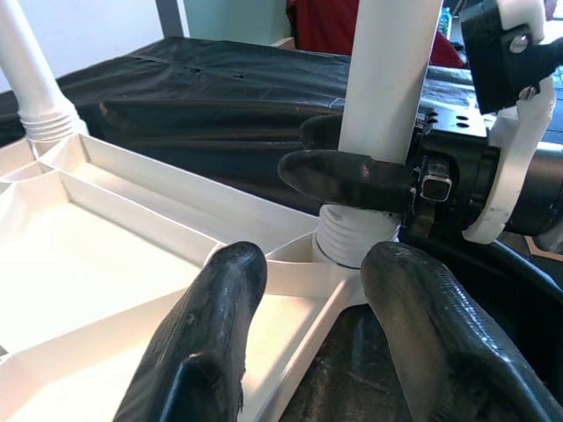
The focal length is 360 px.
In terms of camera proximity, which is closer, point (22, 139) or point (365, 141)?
point (365, 141)

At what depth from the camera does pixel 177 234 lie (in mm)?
234

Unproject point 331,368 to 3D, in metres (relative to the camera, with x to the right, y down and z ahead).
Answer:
(0.024, 0.082, 0.184)

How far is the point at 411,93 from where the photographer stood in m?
0.164

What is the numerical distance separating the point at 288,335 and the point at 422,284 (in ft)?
0.458

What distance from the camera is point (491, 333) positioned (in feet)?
0.197

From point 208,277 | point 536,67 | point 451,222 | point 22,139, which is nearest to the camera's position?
point 208,277

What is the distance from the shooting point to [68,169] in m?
0.342

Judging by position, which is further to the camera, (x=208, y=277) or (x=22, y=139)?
(x=22, y=139)

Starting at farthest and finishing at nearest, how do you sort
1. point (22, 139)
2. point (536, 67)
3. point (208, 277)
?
1. point (22, 139)
2. point (536, 67)
3. point (208, 277)

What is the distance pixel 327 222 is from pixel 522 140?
99 mm

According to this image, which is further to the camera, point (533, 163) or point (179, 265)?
point (179, 265)

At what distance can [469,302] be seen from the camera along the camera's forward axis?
6.6cm

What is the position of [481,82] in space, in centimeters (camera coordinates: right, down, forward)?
(8.0, -5.2, 14.4)

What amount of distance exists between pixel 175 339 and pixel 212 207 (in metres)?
0.218

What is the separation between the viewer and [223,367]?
6.0 centimetres

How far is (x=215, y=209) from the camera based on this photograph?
0.895 feet

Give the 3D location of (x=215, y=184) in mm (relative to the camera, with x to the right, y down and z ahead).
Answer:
(-51, -19, 263)

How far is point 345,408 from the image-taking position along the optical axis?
0.552 ft

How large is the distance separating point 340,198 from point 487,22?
89 mm

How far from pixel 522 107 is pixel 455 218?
5.6cm

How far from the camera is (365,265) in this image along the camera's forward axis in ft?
0.339

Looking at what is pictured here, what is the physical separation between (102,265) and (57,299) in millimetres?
33
